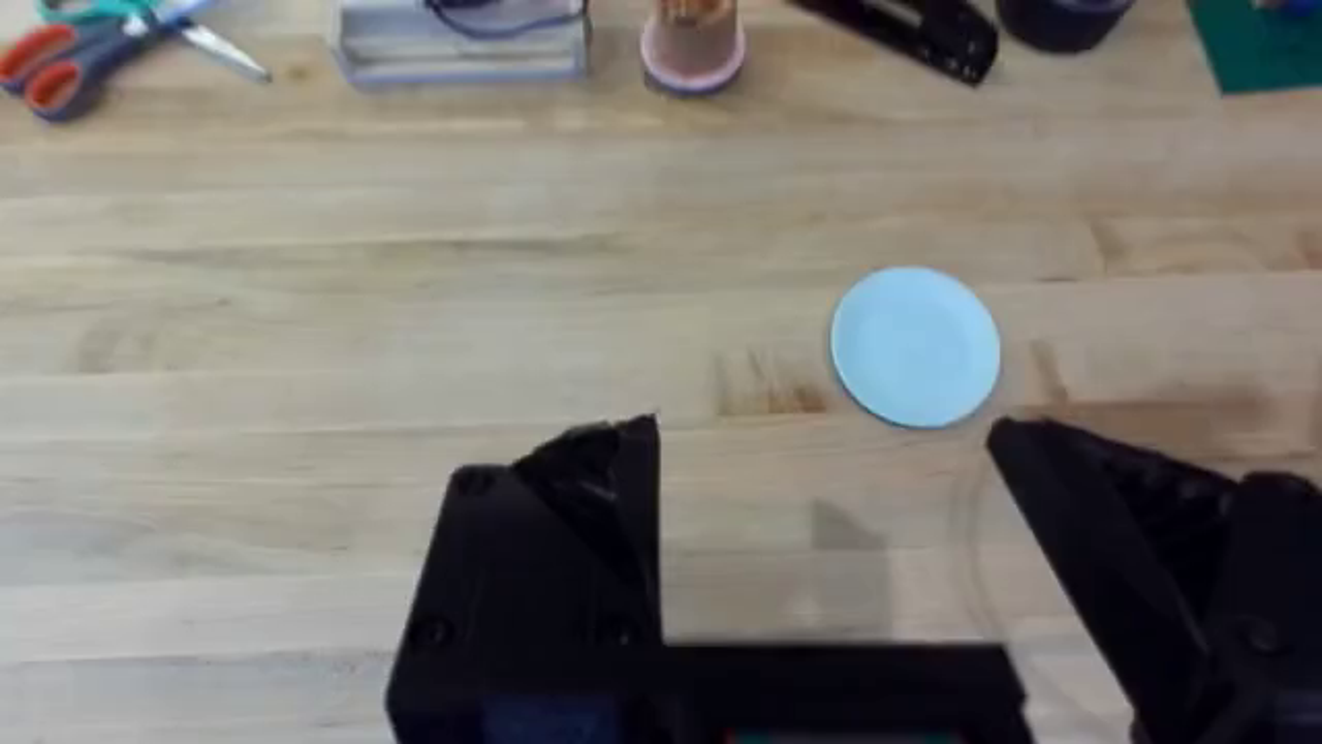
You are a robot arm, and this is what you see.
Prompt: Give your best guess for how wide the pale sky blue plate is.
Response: 11.6 cm or so.

